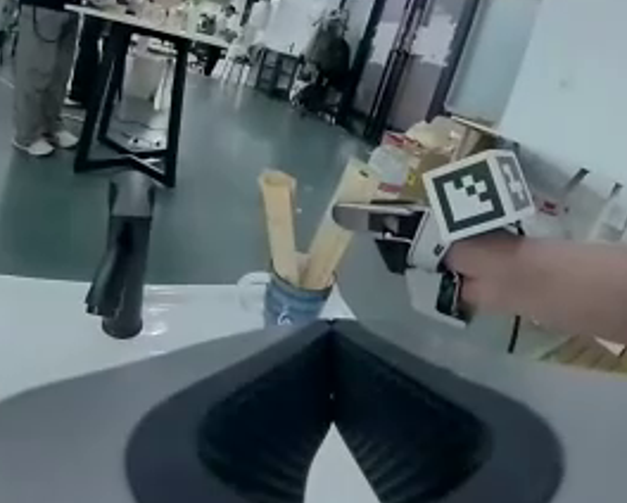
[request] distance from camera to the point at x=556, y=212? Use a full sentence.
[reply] From the look of it, the point at x=556, y=212 is 1.87 metres from the camera.
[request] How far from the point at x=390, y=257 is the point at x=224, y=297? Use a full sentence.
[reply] From the point at x=224, y=297 to the point at x=390, y=257 it is 0.34 metres.
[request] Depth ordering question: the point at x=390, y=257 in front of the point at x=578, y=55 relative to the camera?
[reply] Yep
